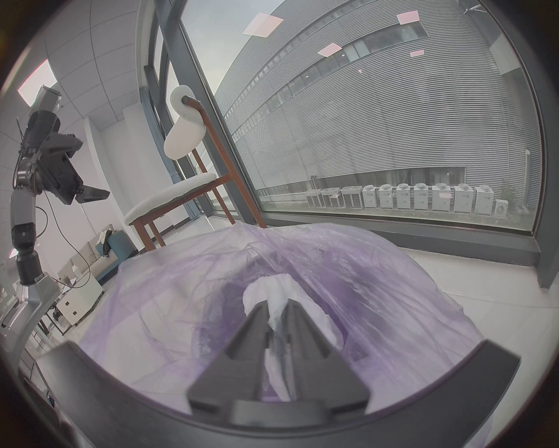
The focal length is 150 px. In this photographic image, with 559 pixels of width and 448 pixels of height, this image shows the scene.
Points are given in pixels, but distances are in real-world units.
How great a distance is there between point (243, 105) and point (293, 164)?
0.446m

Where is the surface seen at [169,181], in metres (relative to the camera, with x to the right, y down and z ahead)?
(-2.046, -0.795, 2.398)

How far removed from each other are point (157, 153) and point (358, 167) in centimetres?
327.3

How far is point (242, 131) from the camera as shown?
0.786 m

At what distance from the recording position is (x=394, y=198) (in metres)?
0.411

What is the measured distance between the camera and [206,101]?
2.506ft

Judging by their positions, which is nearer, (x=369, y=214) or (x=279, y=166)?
(x=369, y=214)

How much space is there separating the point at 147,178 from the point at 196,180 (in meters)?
2.847

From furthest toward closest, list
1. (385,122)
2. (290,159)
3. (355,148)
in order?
1. (290,159)
2. (355,148)
3. (385,122)

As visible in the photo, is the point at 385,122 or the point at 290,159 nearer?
the point at 385,122

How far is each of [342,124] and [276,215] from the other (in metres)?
0.624

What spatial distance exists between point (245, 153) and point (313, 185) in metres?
0.508

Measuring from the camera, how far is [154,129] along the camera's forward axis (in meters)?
1.996

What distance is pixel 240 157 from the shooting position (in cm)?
93.3

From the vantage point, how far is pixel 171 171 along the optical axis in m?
2.314

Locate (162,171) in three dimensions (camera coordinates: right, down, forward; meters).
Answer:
(-2.175, -0.980, 2.296)

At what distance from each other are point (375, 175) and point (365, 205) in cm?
12.2

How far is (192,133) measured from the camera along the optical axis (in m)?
0.534

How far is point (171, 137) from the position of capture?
1.867 feet

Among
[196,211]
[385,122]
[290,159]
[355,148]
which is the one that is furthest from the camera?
[196,211]

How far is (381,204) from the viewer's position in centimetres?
45.7

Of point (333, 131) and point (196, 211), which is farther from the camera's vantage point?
point (196, 211)

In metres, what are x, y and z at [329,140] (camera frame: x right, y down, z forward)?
(0.177, -0.293, 0.477)
